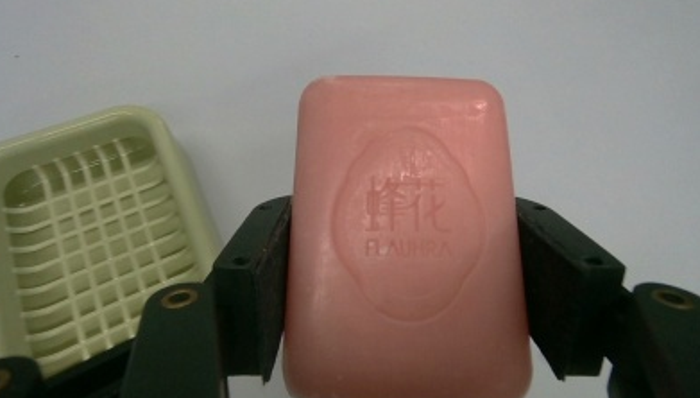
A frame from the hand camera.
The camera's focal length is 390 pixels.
What's the range from the camera to the surface at x=443, y=223?
[a] 5 centimeters
[b] 3 centimeters
[c] 8 centimeters
[d] 2 centimeters
[c] 8 centimeters
Report the point-to-point distance between the pink soap bar located at x=405, y=244 and the pale green soap dish located at x=85, y=230.
[a] 4 centimeters
[b] 16 centimeters
[c] 8 centimeters
[b] 16 centimeters
I need to know if the pink soap bar located at x=405, y=244 is closer than 6 centimeters to the camera.
[a] No
[b] Yes
[a] No
